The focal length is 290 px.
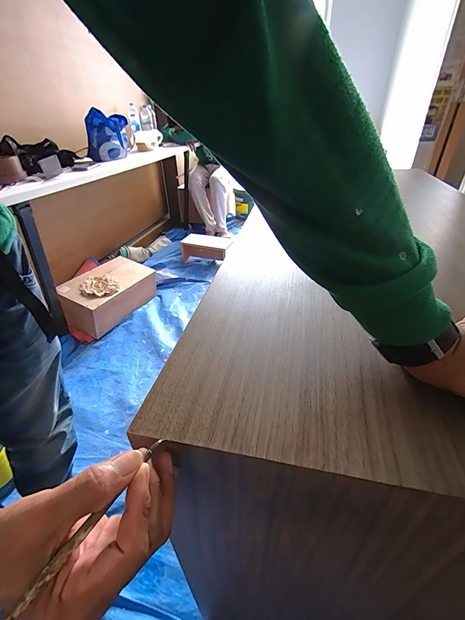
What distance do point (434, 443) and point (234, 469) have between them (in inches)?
6.16

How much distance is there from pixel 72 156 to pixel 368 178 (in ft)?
5.336

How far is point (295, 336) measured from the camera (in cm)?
33.3

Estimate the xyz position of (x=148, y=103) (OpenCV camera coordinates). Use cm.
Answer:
(-61.1, -150.2, 211.2)

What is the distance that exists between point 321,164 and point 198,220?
100.63 inches

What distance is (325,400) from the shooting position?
0.257 meters

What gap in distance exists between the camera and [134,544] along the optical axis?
17.5cm

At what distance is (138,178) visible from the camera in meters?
2.332

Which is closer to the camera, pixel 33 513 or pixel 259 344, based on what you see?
pixel 33 513

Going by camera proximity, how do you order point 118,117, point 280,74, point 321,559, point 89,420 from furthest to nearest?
point 118,117, point 89,420, point 321,559, point 280,74

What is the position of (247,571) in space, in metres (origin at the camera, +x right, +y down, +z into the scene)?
(0.019, 0.334, 0.370)

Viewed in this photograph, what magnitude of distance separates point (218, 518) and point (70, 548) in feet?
0.544

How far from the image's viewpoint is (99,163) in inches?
60.90

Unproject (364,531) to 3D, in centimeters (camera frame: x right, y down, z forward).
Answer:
(11.0, 18.5, 24.2)

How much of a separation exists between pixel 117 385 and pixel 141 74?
128.0 cm

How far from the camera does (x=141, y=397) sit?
1.231 meters

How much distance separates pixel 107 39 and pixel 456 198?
0.878 m

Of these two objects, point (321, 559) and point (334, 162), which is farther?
point (321, 559)

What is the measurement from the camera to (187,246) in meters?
2.192

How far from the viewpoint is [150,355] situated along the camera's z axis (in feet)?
4.671

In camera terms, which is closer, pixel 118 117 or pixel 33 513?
pixel 33 513

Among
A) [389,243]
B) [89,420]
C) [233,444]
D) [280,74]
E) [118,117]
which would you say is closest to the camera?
[280,74]

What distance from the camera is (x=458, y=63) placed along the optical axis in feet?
3.968
